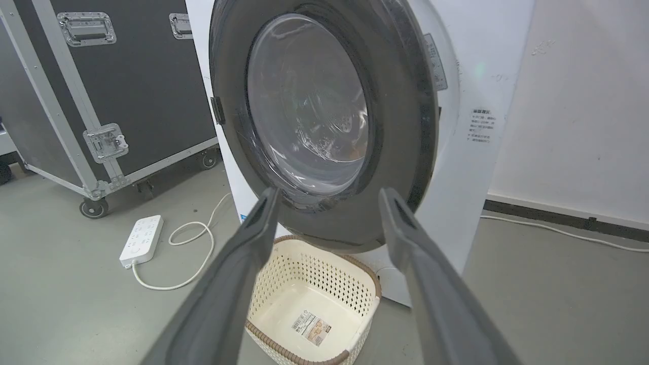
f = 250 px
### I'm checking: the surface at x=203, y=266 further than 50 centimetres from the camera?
yes

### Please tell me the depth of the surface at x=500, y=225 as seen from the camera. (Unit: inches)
Close to 33.5 inches.

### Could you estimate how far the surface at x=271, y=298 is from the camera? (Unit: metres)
It's 0.646 metres away.

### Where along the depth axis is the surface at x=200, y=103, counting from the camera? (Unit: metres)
The depth is 1.253 metres.

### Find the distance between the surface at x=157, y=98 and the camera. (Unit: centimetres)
Roughly 105.9 centimetres from the viewpoint.

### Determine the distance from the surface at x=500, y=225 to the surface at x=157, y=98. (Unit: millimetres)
That's roughly 1447 millimetres.

